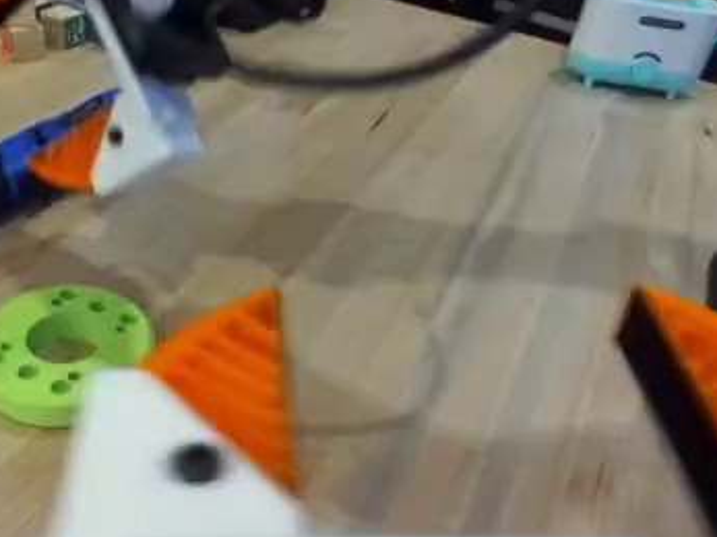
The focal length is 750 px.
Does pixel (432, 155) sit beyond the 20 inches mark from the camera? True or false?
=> True
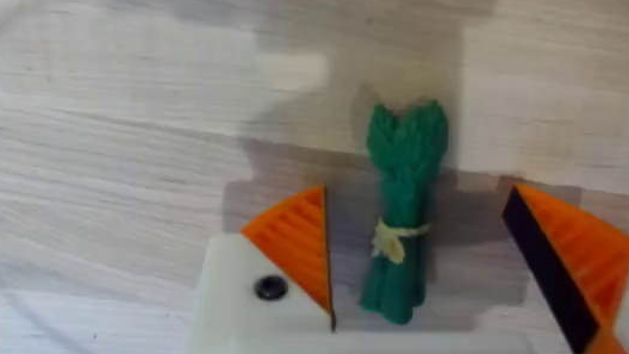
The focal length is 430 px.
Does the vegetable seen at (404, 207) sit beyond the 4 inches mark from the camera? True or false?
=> True
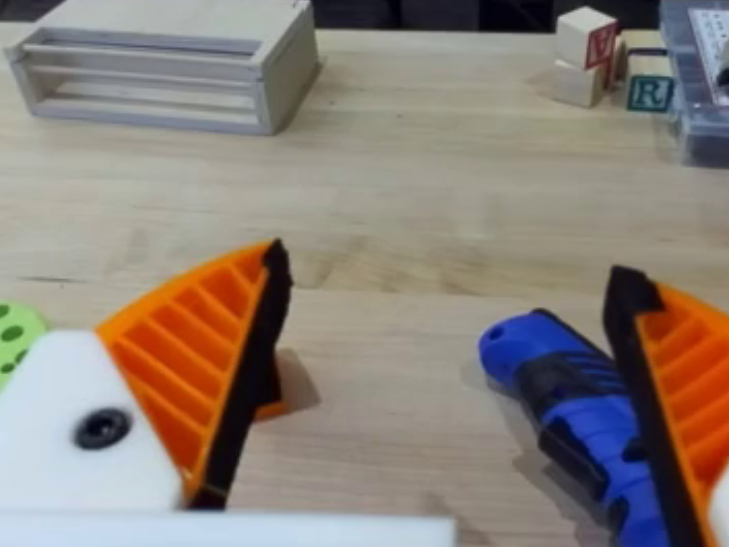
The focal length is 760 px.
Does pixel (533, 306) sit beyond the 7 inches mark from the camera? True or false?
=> True
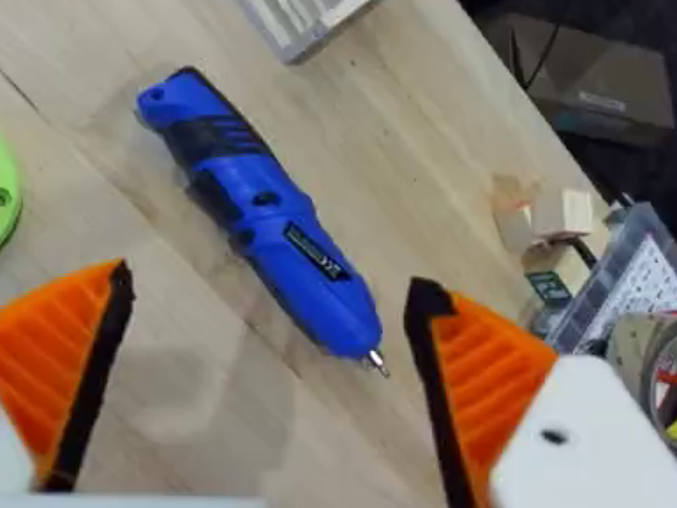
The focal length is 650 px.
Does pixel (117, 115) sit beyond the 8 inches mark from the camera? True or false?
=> True
